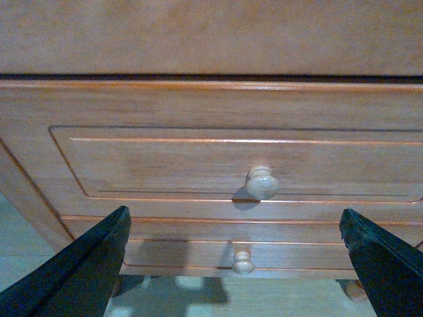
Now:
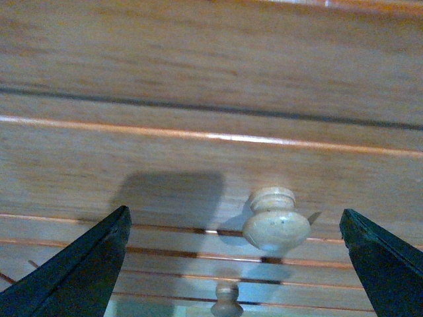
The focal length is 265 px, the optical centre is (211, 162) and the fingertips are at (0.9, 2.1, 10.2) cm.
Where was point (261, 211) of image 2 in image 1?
[252, 177]
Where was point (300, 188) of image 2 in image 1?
[274, 165]
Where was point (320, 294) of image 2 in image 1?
[310, 253]
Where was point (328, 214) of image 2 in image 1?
[293, 180]
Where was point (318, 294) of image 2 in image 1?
[309, 253]
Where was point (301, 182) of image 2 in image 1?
[274, 162]
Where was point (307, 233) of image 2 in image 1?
[278, 186]
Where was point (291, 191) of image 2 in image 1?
[269, 167]
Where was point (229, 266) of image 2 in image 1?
[241, 228]
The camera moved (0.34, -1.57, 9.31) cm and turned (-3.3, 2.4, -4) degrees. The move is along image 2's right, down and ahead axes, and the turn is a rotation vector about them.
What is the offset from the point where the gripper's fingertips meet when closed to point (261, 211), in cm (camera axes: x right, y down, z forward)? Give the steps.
Match in image 1: (252, 177)
Lens distortion: small
With the camera's turn undone = (252, 177) rotated by (3.3, -2.4, 4) degrees = (240, 164)
Parallax in y = 164 - 211 = -47 px
Pixels from centre = 164 - 162 = 2 px
Depth = (focal length * move down - pixels from centre * move ahead) / parallax = (265 * (-1.57) - 2 * 9.31) / (-47) = (-416.05 - 18.62) / (-47) = -434.67 / (-47) = 9.2 cm
Right of the camera = (x - centre x) * depth / focal length = (261 - 211) * 9.2 / 265 = 1.7 cm
Down from the camera = (y - centre y) * depth / focal length = (211 - 162) * 9.2 / 265 = 1.7 cm
Offset = (right, down, depth) - fingertips = (1.7, 1.7, 9.2) - (0.9, 2.1, 10.2) = (0.8, -0.4, -1.0) cm
Between the fingers? yes
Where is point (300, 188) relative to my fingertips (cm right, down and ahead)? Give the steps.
Match in image 1: (274, 165)
Lens distortion: small
With the camera's turn undone = (274, 165) rotated by (3.3, -2.4, 4) degrees = (263, 154)
Parallax in x = 263 - 300 = -37 px
Pixels from centre = 263 - 211 = 52 px
Depth = (focal length * move right - pixels from centre * move ahead) / parallax = (265 * 0.34 - 52 * 9.31) / (-37) = (90.1 - 484.12) / (-37) = -394.02 / (-37) = 10.6 cm
Right of the camera = (x - centre x) * depth / focal length = (300 - 211) * 10.6 / 265 = 3.6 cm
Down from the camera = (y - centre y) * depth / focal length = (188 - 162) * 10.6 / 265 = 1.0 cm
Offset = (right, down, depth) - fingertips = (3.6, 1.0, 10.6) - (0.9, 2.1, 10.2) = (2.7, -1.1, 0.4) cm
Between the fingers? maybe
